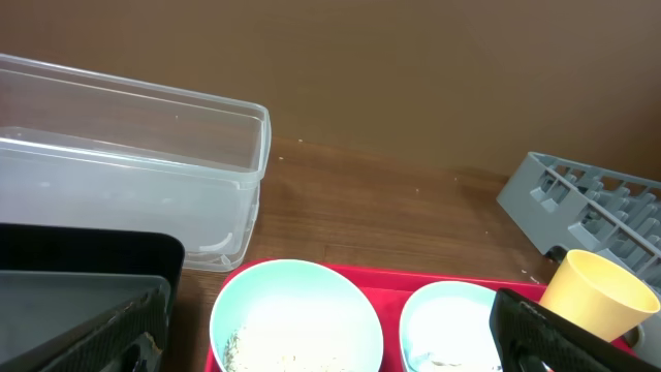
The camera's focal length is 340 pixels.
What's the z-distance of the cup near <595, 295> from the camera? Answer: About 291 mm.
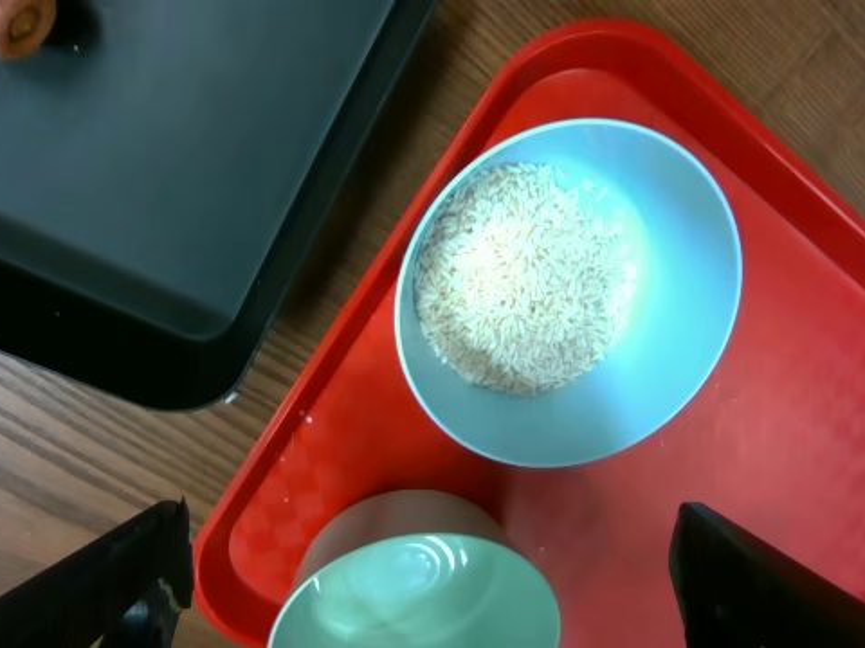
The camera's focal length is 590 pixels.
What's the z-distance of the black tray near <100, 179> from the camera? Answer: About 199 mm.
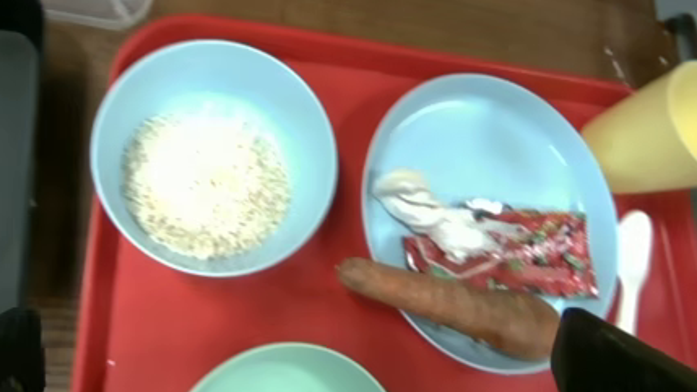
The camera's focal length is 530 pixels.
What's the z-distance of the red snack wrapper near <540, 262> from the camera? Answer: About 333 mm.
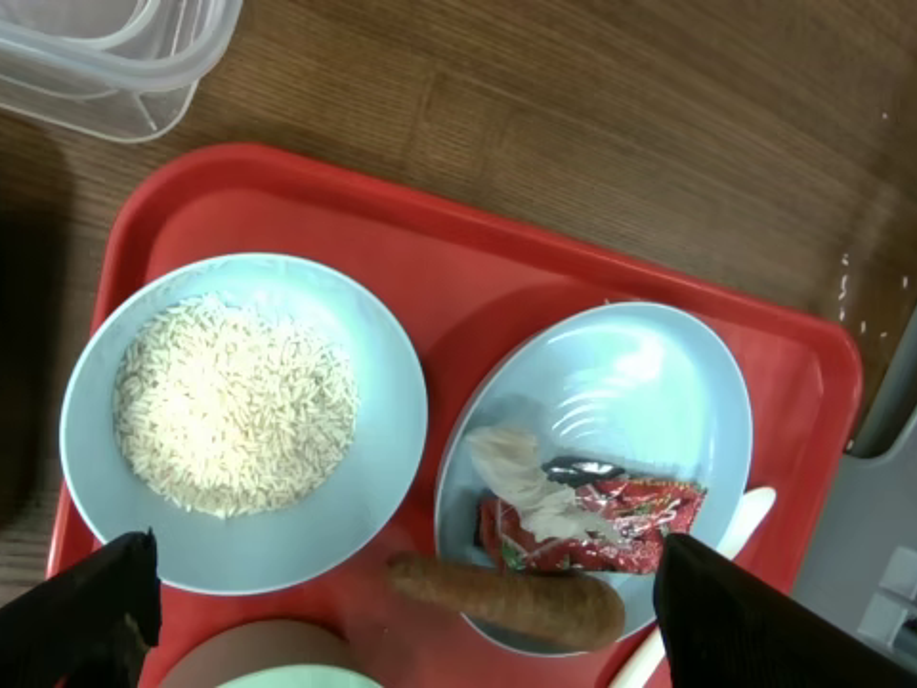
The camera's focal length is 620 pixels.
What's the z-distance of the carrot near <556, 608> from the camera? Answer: About 281 mm.
